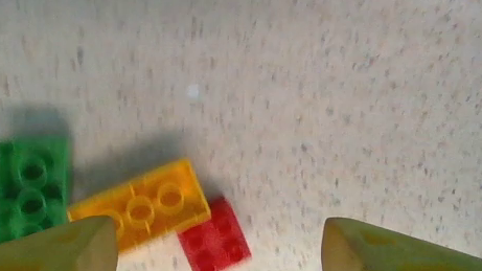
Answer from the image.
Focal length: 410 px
A cursor meant for the green studded brick seen at <32, 189> was placed on the yellow-orange brick seen at <144, 205> by mistake. Which direction, as seen in this photo, corrects it: right or left? Answer: left
For the shortest reach from an image edge to the green studded brick seen at <32, 189>, should the arm enter from the left or right edge? Answer: left
Zoomed in at the top of this image and scrolling down, which of the red brick seen at <214, 239> or the green studded brick seen at <32, 189> comes into view first? Answer: the green studded brick
